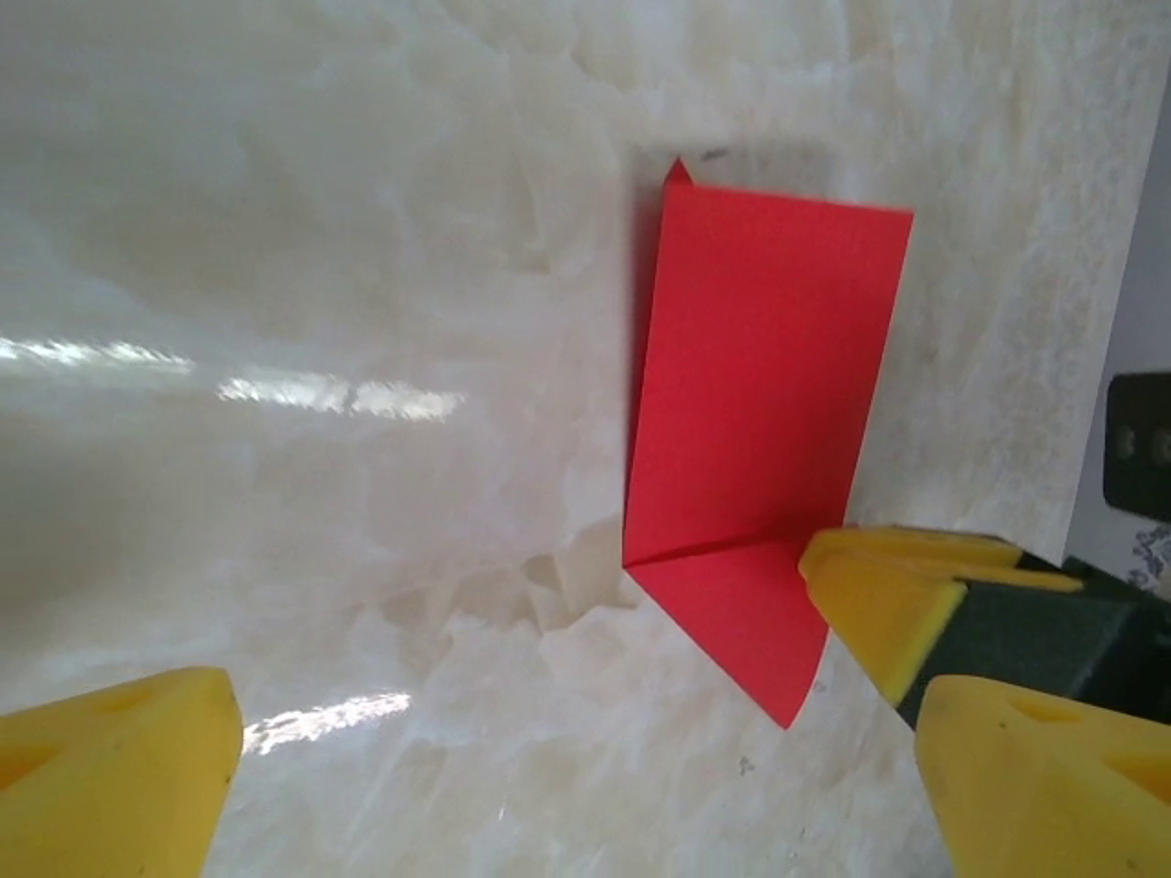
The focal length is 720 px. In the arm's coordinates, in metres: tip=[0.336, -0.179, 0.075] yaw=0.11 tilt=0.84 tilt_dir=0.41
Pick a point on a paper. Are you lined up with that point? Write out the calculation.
Paper: pixel (760, 366)
Where the gripper would land, going straight down: (342, 577)
Offset right in the image ≈ 0.117 m
Offset up in the image ≈ 0.030 m
Image right, in the arm's axes = (cos(yaw), sin(yaw)) = (cos(0.11), sin(0.11)) = (0.994, 0.110)
Image up, in the arm's axes = (-sin(yaw), cos(yaw)) = (-0.110, 0.994)
Move = offset right * image right + offset up * image up = 0.117 * (0.994, 0.110) + 0.030 * (-0.110, 0.994) = (0.113, 0.043) m
Goal = tip + move = (0.336, -0.179) + (0.113, 0.043) = (0.449, -0.136) m
Distance to move = sqrt(0.113^2 + 0.043^2) = 0.121 m
Lined up (within 0.02 m)? 0.121 >= 0.02, so no
